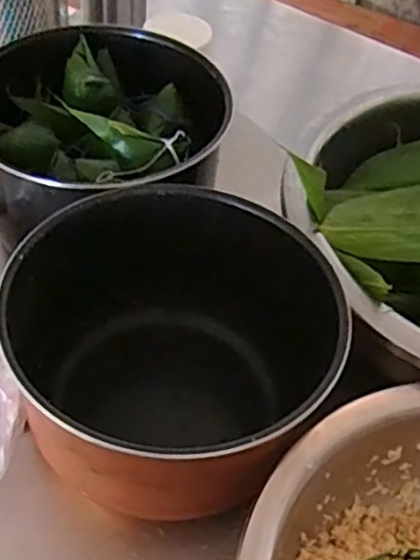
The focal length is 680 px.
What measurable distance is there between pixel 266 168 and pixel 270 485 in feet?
1.14

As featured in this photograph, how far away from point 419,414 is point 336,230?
0.522 feet

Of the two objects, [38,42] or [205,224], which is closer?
[205,224]

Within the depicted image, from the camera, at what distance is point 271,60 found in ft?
5.48

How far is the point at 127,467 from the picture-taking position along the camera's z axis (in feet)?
1.36

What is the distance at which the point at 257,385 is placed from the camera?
0.56 m

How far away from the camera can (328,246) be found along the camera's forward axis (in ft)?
1.73

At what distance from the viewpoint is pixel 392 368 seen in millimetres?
572

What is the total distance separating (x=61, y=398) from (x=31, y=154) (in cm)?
22.5

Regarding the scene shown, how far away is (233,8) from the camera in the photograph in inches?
63.57

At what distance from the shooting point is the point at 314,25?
161.0 cm

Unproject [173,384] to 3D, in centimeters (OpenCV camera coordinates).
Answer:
(-3.0, 8.8, 56.8)

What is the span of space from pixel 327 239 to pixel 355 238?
26 millimetres

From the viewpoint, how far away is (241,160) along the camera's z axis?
26.37 inches

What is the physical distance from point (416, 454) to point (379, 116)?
32.6cm

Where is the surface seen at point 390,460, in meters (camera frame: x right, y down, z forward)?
(0.129, 0.129, 0.485)

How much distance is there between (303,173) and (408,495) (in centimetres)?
25.3

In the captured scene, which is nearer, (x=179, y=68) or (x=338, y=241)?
(x=338, y=241)

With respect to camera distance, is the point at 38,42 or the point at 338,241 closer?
the point at 338,241

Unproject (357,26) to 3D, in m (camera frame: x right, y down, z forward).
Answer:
(0.322, -0.551, 1.583)

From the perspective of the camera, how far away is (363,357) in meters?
0.57
